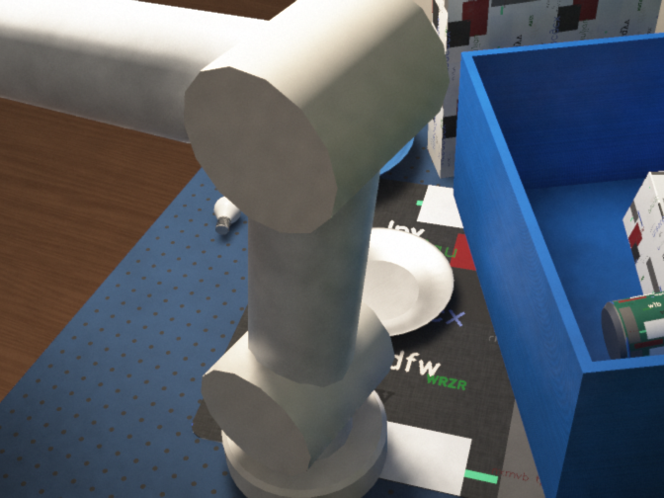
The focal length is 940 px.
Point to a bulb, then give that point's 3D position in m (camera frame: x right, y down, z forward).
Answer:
(225, 215), at (-0.107, -0.033, 0.947)

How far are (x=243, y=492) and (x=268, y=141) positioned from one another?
359mm

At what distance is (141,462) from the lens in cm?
76.0

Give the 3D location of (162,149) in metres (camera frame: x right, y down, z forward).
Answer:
(-0.399, -0.234, 2.203)

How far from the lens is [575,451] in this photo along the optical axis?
652 millimetres

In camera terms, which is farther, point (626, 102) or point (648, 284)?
point (626, 102)

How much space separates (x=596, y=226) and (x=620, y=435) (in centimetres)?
33.4

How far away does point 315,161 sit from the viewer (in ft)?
1.487

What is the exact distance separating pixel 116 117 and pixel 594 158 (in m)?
0.565

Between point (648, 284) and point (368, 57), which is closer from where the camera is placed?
point (368, 57)

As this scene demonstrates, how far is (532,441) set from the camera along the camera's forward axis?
29.38 inches

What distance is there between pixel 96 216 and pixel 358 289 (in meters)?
1.537

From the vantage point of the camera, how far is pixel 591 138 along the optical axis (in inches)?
37.16

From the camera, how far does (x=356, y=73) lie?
462 millimetres

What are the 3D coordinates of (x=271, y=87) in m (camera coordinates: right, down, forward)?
(-0.029, -0.076, 0.440)

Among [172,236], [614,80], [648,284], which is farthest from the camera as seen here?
[172,236]

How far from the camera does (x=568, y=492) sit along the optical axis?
0.687m

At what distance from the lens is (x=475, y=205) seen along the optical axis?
0.873m
